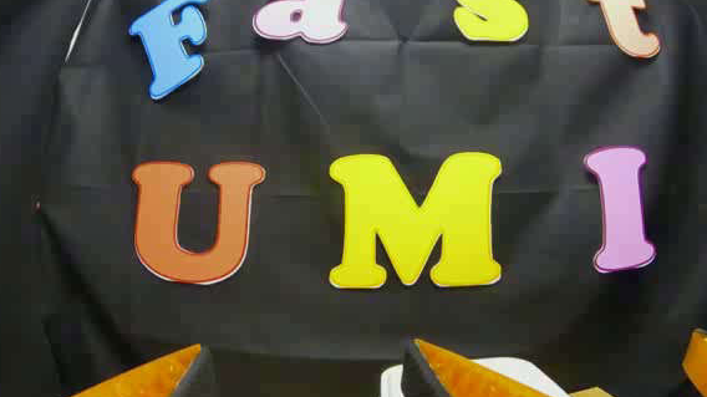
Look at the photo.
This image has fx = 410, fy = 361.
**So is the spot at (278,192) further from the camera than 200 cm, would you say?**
no

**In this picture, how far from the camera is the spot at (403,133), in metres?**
0.695

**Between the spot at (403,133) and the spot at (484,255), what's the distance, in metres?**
0.286

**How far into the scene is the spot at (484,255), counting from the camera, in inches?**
26.8

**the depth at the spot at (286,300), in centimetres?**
67.9

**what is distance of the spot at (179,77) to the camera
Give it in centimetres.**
73.0

